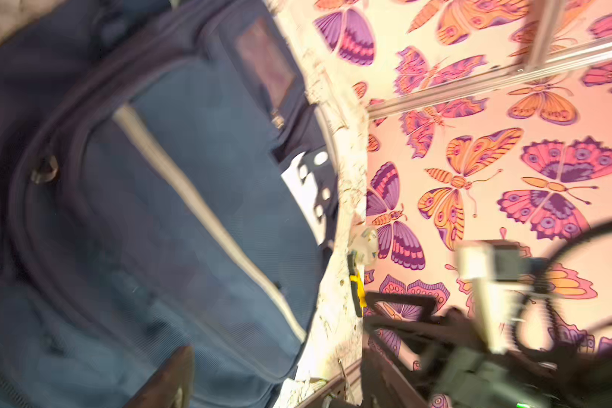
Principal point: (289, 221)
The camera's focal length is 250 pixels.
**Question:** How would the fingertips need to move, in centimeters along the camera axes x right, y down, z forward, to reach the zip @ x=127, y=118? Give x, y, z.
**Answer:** (-7.9, -10.1, 4.0)

